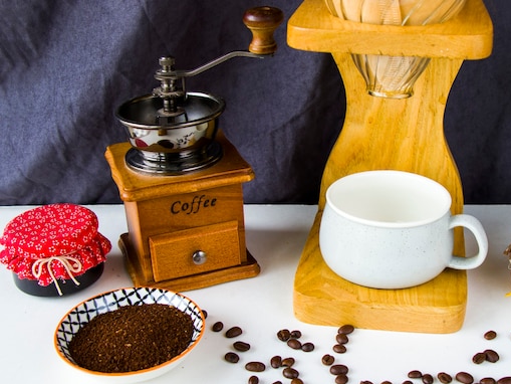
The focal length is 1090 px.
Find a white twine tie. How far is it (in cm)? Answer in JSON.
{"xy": [64, 262], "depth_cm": 82.8}
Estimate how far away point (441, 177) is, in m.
0.884
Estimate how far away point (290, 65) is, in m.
0.950
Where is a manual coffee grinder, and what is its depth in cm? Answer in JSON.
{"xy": [186, 179], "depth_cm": 82.0}
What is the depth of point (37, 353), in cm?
78.9
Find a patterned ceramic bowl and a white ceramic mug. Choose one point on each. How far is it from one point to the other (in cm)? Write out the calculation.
Patterned ceramic bowl: pixel (131, 352), depth ≈ 76.4 cm
White ceramic mug: pixel (394, 230), depth ≈ 78.8 cm
Gap across the image ≈ 20.5 cm
Depth gap = 78.8 - 76.4 = 2.4 cm
Distance = √(gap across the image² + depth gap²) = √(20.5² + 2.4²) = 20.6 cm
